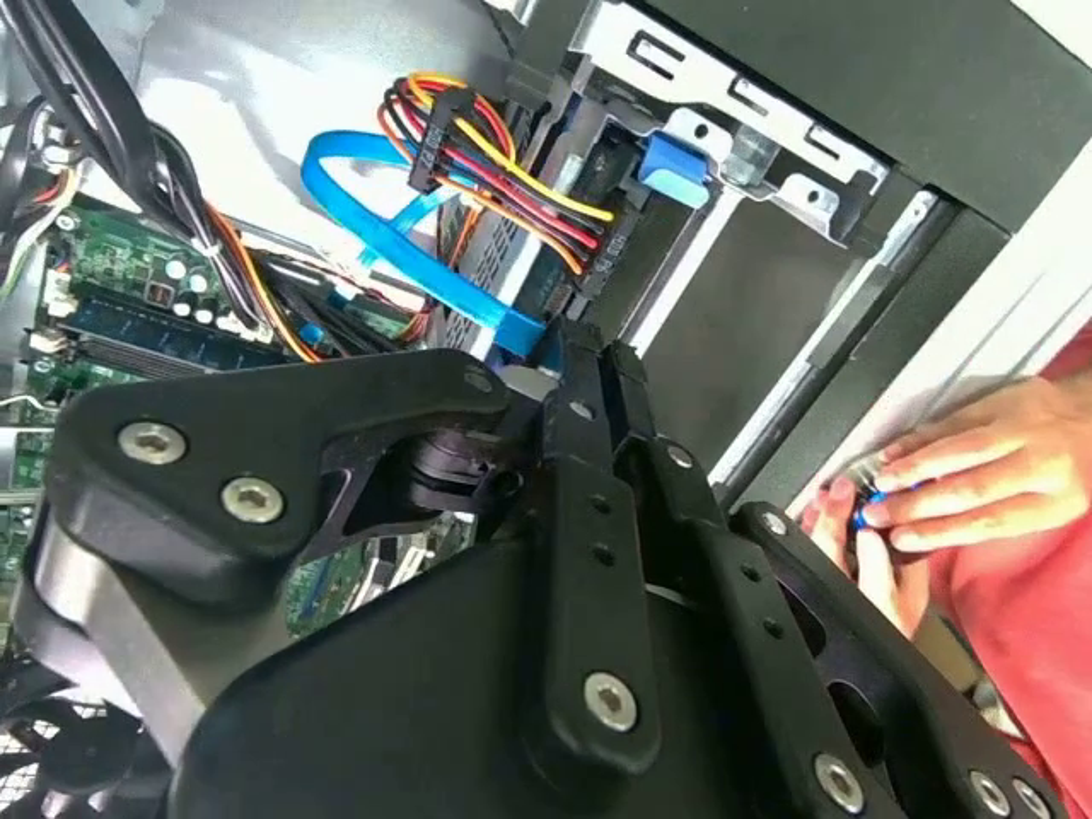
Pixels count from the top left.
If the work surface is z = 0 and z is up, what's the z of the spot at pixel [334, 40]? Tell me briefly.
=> It's 0.0 cm up.
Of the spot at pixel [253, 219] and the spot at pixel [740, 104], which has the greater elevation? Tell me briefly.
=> The spot at pixel [740, 104] is higher.
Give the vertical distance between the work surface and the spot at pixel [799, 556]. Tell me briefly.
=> Its height is 24.6 cm.
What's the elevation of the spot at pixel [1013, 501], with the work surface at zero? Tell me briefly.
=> Its height is 7.2 cm.
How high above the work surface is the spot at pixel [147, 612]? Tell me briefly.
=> It's 26.9 cm up.
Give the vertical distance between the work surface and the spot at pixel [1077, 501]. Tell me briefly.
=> It's 8.2 cm up.
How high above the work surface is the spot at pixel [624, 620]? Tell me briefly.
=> Its height is 27.1 cm.
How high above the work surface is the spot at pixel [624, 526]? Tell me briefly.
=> It's 25.4 cm up.
